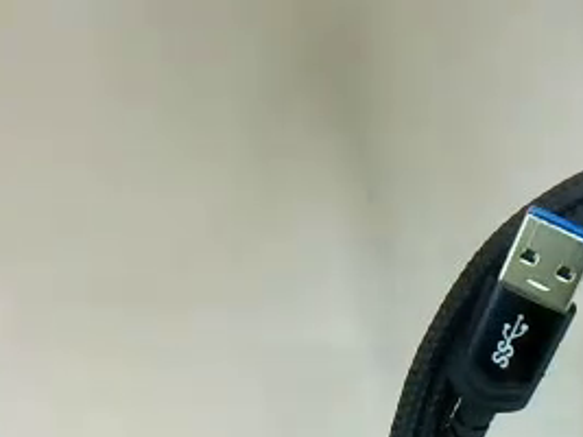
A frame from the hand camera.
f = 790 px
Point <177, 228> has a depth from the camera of 32 centimetres.
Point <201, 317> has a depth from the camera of 33 centimetres.
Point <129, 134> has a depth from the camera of 31 centimetres.
